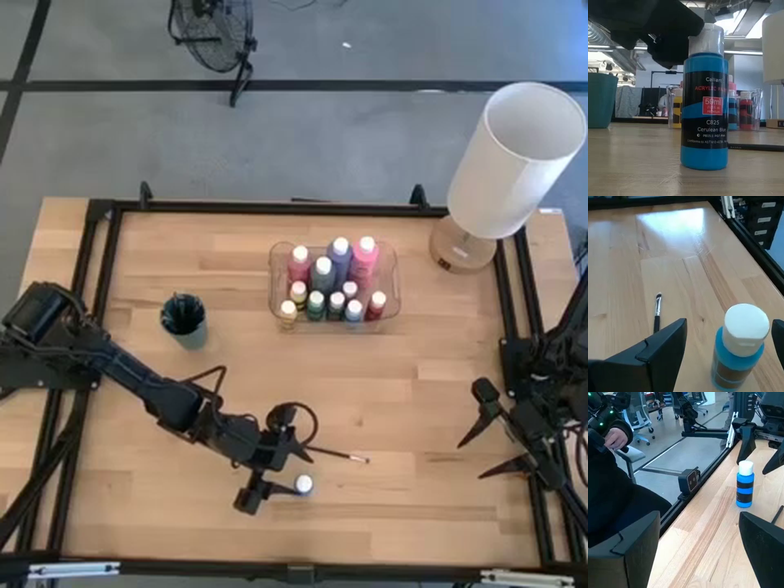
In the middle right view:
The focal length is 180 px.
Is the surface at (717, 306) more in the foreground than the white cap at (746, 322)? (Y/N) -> N
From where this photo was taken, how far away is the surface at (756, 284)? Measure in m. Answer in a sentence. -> The distance from the camera to the surface at (756, 284) is 0.253 m.
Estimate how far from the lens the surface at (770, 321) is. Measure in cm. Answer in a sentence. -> Seen from the camera, the surface at (770, 321) lies at a depth of 21.0 cm.
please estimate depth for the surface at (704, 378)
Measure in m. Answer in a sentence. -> The distance from the camera to the surface at (704, 378) is 0.173 m.
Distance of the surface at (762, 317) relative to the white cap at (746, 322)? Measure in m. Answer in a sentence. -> In the real scene, the white cap at (746, 322) and the surface at (762, 317) are separated by 0.011 m, point to point.
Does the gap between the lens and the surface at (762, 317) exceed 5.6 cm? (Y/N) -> Y
